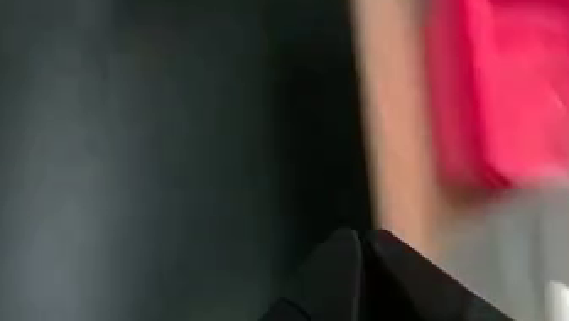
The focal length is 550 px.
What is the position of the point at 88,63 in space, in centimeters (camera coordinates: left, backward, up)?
(13.7, -39.7, 6.8)

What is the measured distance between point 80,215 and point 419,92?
239 millimetres

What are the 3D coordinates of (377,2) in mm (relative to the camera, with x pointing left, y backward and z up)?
(-50, -292, 84)

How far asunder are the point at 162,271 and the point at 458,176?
0.711 ft

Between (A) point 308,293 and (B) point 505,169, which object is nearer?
(A) point 308,293

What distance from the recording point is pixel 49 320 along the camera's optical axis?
364 mm

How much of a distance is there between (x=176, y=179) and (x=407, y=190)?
0.600ft

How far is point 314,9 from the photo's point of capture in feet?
1.448

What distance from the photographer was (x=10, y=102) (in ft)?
1.253

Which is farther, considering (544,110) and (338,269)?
(544,110)

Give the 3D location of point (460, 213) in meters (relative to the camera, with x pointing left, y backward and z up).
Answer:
(-0.090, -0.275, -0.027)

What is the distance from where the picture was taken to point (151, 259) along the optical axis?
1.257 feet

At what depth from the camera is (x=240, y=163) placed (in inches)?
16.04

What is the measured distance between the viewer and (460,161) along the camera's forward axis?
0.259 meters

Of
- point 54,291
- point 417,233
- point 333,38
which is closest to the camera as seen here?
point 417,233

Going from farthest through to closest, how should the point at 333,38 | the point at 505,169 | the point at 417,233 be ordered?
1. the point at 333,38
2. the point at 417,233
3. the point at 505,169

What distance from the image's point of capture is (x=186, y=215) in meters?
0.393

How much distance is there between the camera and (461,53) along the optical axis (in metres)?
0.248

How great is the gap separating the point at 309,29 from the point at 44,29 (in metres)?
0.192

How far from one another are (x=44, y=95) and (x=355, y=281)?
35.7cm

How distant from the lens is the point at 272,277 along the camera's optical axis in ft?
1.308

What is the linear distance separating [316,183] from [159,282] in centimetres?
13.3

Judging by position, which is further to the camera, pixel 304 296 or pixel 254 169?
pixel 254 169
